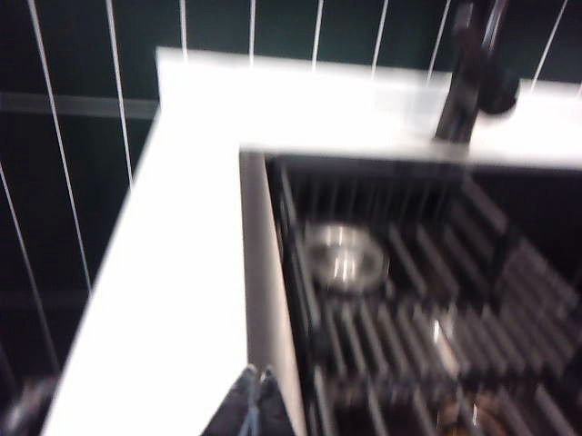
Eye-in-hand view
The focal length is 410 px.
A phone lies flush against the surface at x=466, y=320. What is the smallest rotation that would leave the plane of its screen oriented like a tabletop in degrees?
approx. 6°
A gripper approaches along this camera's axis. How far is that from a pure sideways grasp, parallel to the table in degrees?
approx. 33°
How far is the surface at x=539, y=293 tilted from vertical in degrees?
approx. 1°
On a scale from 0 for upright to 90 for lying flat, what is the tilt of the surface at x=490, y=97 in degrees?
approx. 3°
